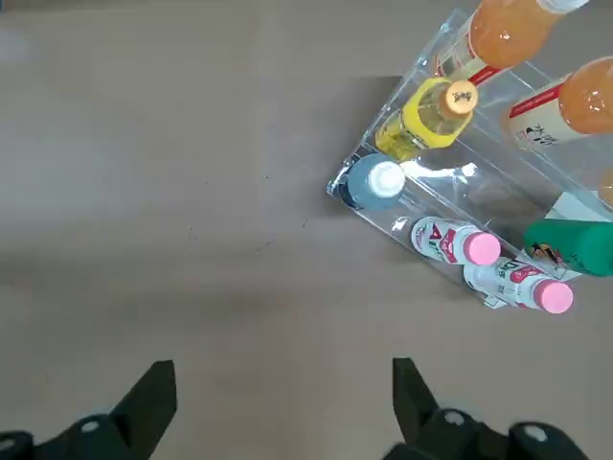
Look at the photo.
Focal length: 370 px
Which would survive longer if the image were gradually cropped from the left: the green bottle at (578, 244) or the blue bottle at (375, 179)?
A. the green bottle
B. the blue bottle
A
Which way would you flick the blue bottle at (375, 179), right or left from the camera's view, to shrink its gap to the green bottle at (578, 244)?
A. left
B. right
B
